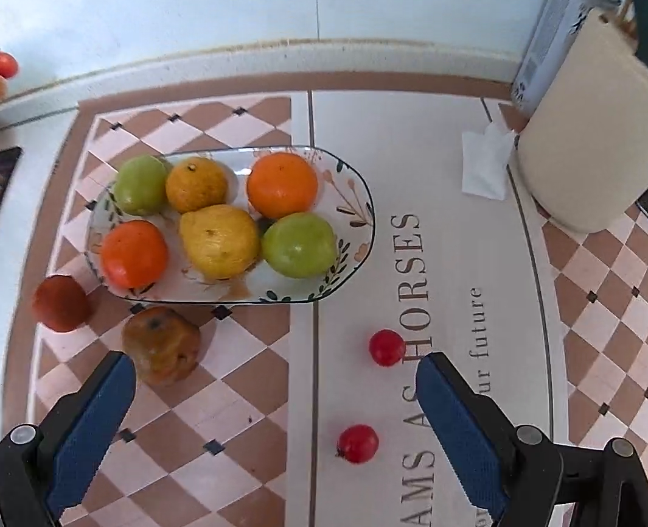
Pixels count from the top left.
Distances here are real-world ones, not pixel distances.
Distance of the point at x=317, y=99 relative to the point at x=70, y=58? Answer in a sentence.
A straight line from the point at x=70, y=58 to the point at x=317, y=99 would be 33.8 centimetres long.
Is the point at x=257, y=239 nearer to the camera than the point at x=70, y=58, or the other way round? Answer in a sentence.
For the point at x=70, y=58 versus the point at x=257, y=239, closer to the camera is the point at x=257, y=239.
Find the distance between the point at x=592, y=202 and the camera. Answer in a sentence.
The distance from the camera to the point at x=592, y=202 is 31.4 centimetres.
